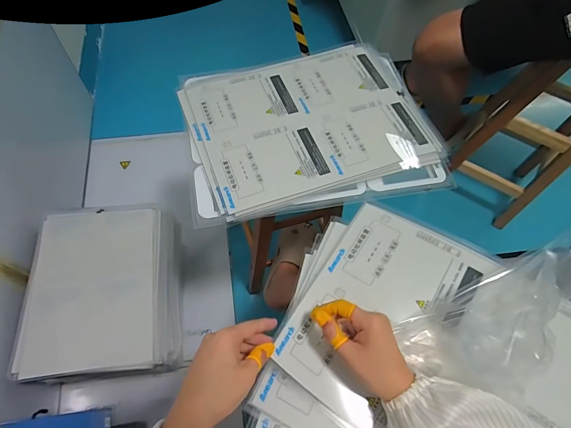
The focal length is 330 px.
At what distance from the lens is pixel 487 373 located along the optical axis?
1.256 feet

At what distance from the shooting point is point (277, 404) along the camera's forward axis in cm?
40.6

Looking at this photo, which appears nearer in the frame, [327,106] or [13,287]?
[327,106]

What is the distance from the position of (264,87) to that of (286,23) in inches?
49.30

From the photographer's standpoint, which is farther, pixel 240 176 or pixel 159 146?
pixel 159 146

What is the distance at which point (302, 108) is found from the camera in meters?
0.61

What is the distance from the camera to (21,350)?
0.72 metres

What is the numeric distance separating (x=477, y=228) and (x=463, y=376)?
113.7 centimetres

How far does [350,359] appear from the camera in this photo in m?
0.37

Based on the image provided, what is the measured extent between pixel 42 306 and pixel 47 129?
55.5cm

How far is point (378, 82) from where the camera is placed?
660 millimetres

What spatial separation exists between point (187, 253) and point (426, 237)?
0.77 metres

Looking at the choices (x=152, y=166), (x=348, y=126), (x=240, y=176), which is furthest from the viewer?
(x=152, y=166)

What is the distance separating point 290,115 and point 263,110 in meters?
0.05

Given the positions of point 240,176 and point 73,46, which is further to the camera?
point 73,46

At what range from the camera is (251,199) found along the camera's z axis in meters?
0.53

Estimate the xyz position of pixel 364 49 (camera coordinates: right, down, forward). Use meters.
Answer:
(0.159, -0.336, 0.699)

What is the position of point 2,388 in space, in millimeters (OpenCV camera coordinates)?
(-629, 388, 694)

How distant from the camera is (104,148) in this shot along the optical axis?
1308 millimetres

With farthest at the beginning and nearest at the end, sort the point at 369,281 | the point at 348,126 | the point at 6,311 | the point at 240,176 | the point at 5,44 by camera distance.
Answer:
the point at 5,44 > the point at 6,311 > the point at 348,126 > the point at 240,176 > the point at 369,281

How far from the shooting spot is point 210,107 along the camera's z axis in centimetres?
60.0

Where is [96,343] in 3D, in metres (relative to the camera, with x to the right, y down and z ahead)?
(-0.493, 0.337, 0.836)

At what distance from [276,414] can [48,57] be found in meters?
1.25
